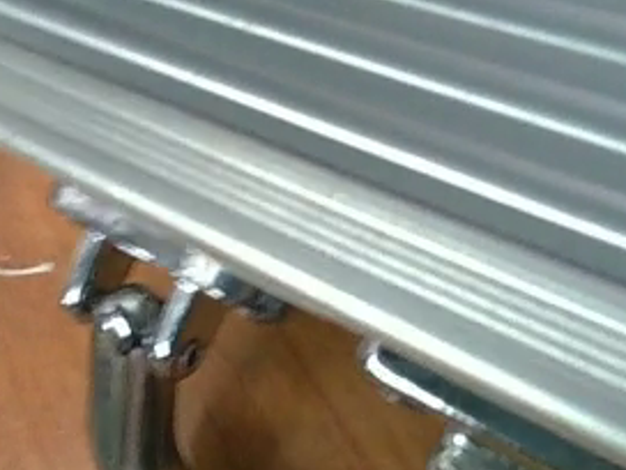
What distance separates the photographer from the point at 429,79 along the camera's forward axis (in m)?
0.064

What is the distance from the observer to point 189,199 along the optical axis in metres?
0.067

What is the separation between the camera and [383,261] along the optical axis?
0.062 meters

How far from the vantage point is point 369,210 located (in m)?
0.063

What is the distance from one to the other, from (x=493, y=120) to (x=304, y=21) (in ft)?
0.052

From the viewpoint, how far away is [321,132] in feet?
0.214

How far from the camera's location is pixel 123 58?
7.2cm

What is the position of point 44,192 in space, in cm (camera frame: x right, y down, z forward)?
(-4.5, -0.7, 14.8)

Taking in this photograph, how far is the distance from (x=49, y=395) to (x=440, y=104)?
0.317 feet

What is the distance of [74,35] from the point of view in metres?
0.074

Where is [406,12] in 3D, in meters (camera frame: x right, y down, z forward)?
(0.006, -0.016, 0.065)

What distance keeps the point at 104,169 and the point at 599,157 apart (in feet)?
0.117

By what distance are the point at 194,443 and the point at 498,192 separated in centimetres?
8.0

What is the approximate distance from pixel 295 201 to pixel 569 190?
0.058ft

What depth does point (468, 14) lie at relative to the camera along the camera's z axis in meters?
0.064

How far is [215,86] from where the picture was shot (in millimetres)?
69

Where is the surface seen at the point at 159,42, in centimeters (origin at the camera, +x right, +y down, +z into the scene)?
(-1.2, -1.5, 7.1)
